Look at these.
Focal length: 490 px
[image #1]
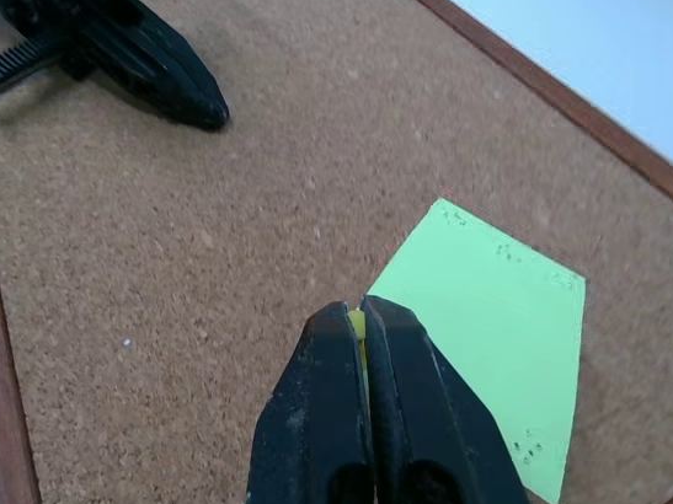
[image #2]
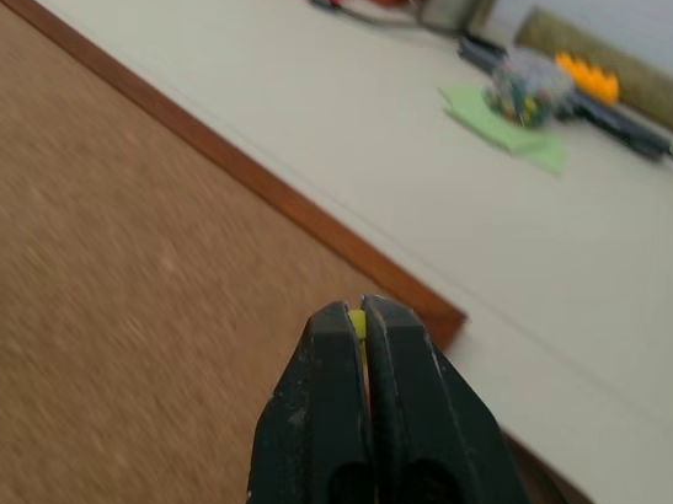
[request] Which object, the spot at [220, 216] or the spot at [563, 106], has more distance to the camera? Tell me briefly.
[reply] The spot at [563, 106], by depth.
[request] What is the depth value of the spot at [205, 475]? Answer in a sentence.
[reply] The depth is 6.1 in.
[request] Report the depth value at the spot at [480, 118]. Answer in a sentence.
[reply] The spot at [480, 118] sits about 17.1 in away.
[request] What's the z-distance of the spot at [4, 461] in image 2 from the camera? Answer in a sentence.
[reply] The depth is 5.4 in.
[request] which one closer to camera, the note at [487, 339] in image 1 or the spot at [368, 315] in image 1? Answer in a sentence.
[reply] The spot at [368, 315] in image 1 is the nearer one.
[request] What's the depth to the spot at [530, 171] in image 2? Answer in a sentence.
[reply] The depth is 15.7 in.
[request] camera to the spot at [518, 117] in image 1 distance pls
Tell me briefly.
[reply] 9.8 in, roughly.
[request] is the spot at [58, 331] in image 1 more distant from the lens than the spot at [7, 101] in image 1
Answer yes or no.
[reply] no
